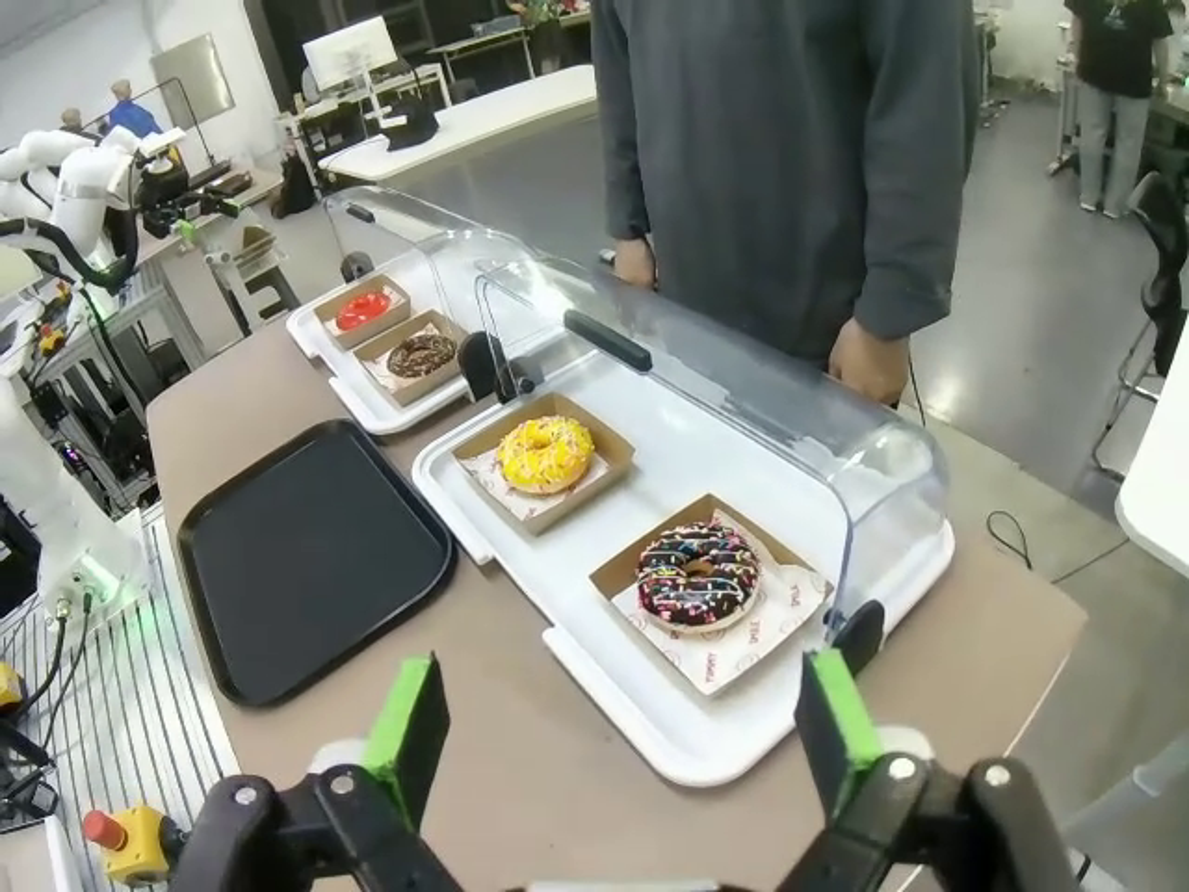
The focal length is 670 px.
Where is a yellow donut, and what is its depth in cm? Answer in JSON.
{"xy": [543, 456], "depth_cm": 62.3}
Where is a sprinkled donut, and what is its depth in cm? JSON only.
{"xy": [699, 571], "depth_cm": 50.2}
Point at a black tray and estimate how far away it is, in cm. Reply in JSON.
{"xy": [316, 549], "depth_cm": 64.6}
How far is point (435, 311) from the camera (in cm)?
89.7
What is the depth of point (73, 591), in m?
0.77
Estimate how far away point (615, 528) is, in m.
0.59
